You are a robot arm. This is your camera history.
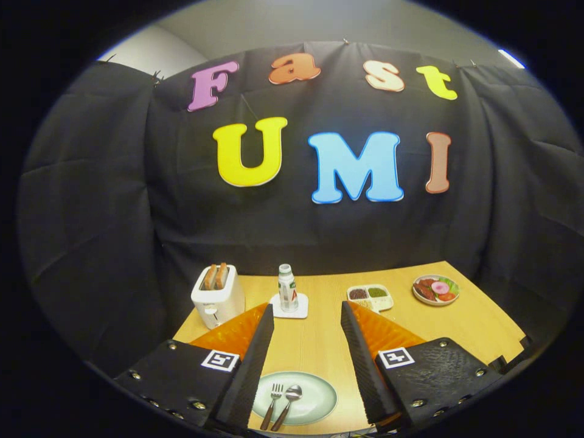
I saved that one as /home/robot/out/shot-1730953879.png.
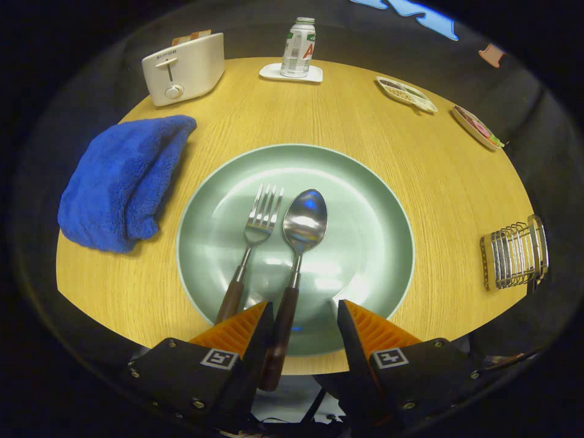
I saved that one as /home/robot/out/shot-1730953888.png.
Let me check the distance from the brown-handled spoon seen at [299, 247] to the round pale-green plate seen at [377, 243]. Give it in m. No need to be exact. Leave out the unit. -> 0.07
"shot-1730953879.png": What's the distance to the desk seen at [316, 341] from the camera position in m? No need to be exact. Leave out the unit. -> 0.45
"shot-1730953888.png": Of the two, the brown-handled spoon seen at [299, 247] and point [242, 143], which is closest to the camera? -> brown-handled spoon seen at [299, 247]
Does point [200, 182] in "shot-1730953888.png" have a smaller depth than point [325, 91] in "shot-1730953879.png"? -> Yes.
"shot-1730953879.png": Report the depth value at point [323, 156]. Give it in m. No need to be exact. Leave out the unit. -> 0.68
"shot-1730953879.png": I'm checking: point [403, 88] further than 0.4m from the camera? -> Yes.
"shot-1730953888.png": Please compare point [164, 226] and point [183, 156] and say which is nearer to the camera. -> point [164, 226]
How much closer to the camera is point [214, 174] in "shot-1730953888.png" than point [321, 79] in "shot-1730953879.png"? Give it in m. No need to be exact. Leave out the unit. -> 0.43
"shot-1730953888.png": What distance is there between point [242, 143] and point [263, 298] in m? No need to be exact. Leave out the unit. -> 0.19
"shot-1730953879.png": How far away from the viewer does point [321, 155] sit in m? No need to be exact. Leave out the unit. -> 0.68
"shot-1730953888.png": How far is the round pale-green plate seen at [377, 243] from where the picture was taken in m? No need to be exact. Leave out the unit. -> 0.16
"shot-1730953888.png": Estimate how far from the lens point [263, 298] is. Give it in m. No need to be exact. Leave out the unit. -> 0.14
